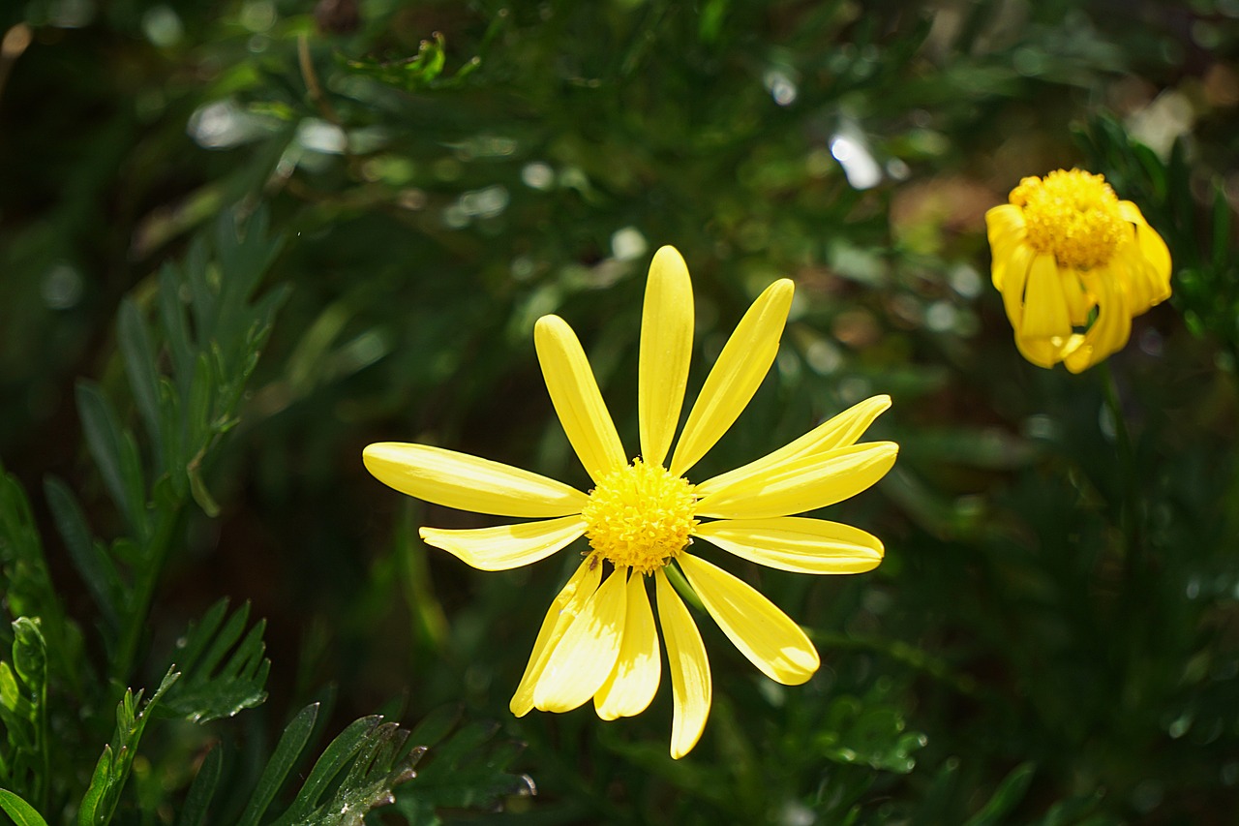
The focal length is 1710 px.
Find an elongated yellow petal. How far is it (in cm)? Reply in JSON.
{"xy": [468, 481], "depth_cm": 18.9}
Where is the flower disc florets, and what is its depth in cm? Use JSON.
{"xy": [1072, 217], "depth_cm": 19.1}
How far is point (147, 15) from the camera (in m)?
0.285
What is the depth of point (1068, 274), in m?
0.190
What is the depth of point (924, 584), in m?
0.236
